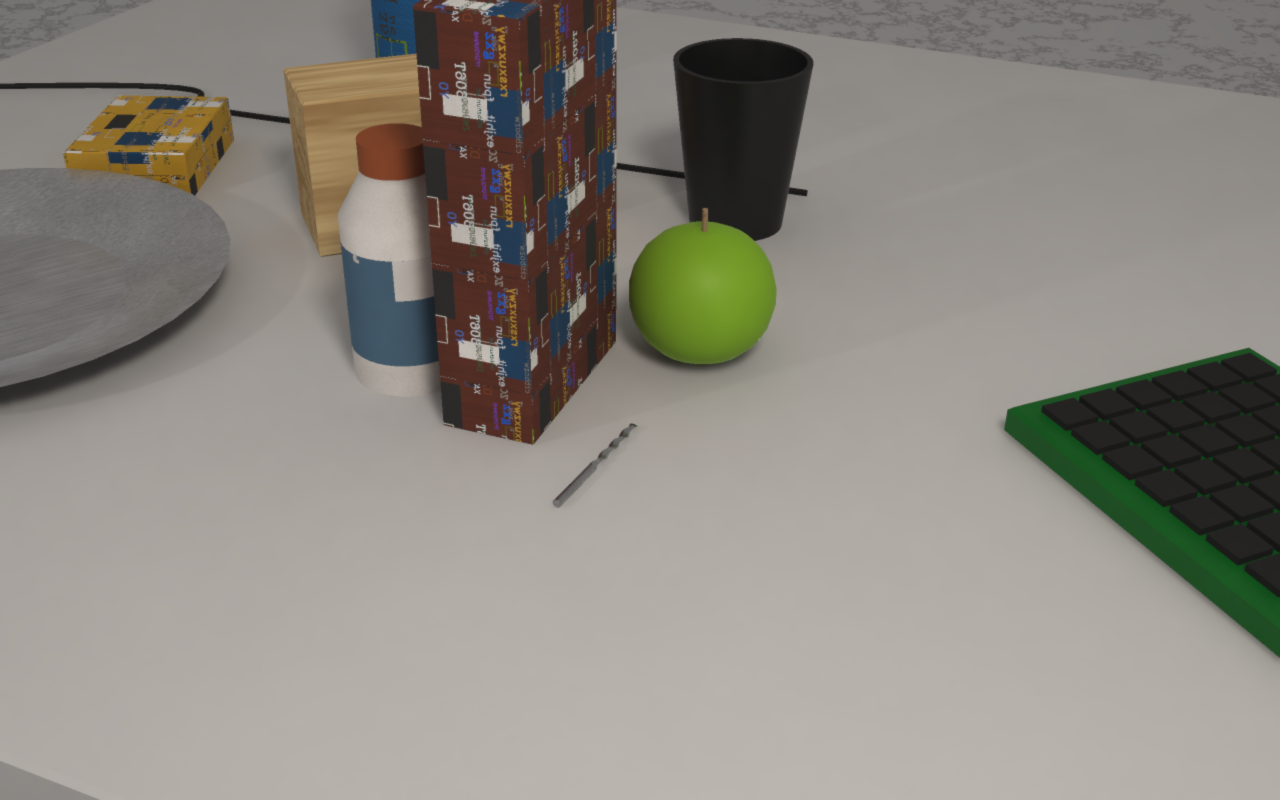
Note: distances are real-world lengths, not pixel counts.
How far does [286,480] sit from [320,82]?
9.63 inches

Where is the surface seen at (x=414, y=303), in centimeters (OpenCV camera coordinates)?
(-9.4, -4.0, 60.7)

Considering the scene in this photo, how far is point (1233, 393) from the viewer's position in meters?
0.60

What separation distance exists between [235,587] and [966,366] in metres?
0.33

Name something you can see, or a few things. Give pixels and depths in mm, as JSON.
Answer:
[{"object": "bottle", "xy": [390, 264], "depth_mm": 597}, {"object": "box", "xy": [156, 139], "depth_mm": 806}]

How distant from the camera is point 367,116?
716mm

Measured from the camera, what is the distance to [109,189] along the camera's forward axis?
777 mm

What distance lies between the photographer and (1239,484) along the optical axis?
0.55 metres

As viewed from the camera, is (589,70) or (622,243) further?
(622,243)

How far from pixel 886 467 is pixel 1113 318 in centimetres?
18.1

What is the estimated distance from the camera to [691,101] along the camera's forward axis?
729 mm

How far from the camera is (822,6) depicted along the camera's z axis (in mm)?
3564

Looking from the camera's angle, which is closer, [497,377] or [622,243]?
[497,377]

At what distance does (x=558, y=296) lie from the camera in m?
0.59

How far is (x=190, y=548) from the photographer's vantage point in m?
0.54

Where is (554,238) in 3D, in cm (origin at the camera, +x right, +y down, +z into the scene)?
(-3.4, -6.4, 57.5)

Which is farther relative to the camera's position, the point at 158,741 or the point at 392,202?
the point at 392,202

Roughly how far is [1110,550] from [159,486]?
14.38 inches
